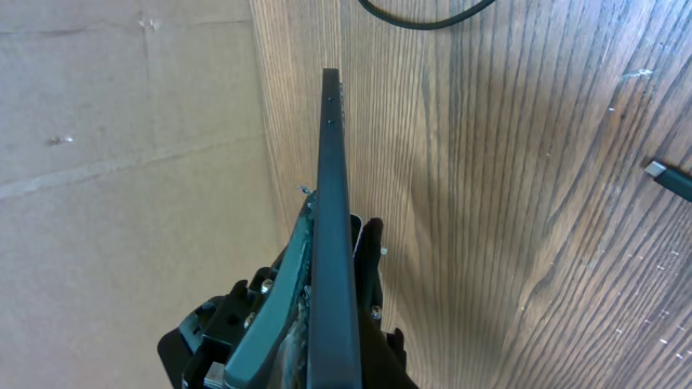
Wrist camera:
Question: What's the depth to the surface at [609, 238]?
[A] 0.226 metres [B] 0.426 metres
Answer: A

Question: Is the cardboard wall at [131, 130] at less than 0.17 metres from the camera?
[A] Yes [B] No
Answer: B

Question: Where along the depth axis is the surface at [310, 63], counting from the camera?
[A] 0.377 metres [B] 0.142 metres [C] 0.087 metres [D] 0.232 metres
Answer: A

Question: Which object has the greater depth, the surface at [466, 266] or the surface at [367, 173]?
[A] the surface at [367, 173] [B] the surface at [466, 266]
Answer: A

